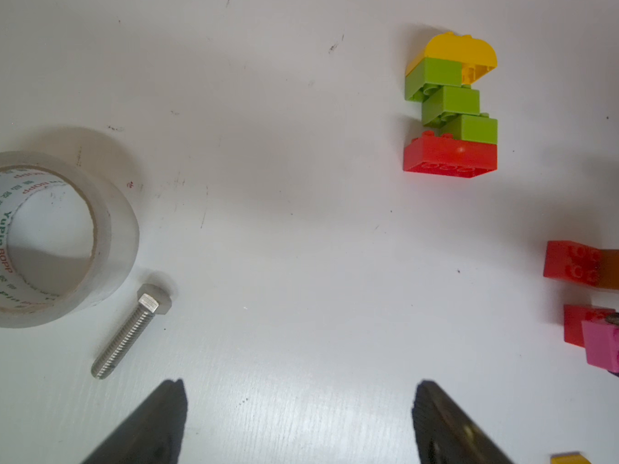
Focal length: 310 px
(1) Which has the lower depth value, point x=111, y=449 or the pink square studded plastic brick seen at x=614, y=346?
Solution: Point x=111, y=449
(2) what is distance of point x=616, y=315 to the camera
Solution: 24.5 cm
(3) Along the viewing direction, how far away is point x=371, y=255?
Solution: 25.5 cm
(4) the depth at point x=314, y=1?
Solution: 25.6 cm
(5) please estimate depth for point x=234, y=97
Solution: 24.0 cm
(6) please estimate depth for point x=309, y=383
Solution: 24.2 cm
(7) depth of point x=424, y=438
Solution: 9.0 cm
